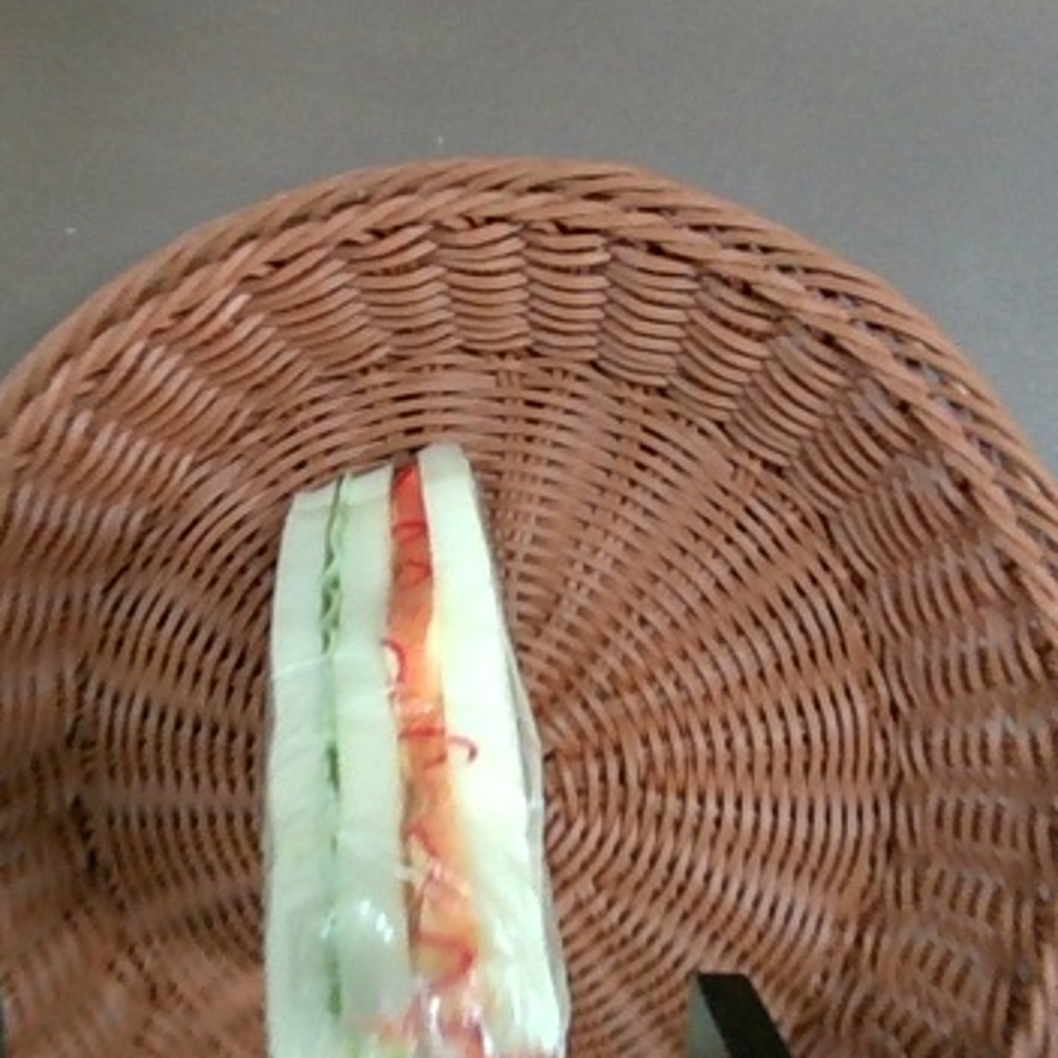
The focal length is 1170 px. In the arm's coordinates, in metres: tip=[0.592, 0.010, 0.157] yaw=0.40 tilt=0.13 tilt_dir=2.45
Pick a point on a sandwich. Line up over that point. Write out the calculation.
Sandwich: at (395, 810)
Spot straight below the gripper: (385, 898)
Offset right in the image ~ 0.001 m
Offset up in the image ~ 0.014 m
Image right, in the arm's axes = (cos(yaw), sin(yaw)) = (cos(0.40), sin(0.40)) = (0.921, 0.389)
Image up, in the arm's axes = (-sin(yaw), cos(yaw)) = (-0.389, 0.921)
Move = offset right * image right + offset up * image up = 0.001 * (0.921, 0.389) + 0.014 * (-0.389, 0.921) = (-0.005, 0.013) m
Target = tip + move = (0.592, 0.010) + (-0.005, 0.013) = (0.587, 0.023) m
Length of the move = sqrt((-0.005)**2 + 0.013**2) = 0.014 m
Lined up before moving (within 0.02 m)? 0.014 < 0.02, so yes
